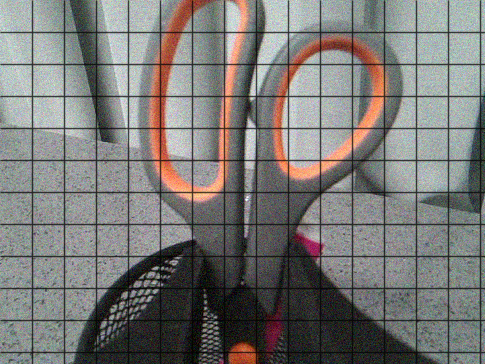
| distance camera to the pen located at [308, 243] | 120 mm |
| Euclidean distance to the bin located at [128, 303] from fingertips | 53 mm |
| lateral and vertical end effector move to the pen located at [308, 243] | right: 20 mm, up: 8 mm |
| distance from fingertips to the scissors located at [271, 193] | 33 mm |
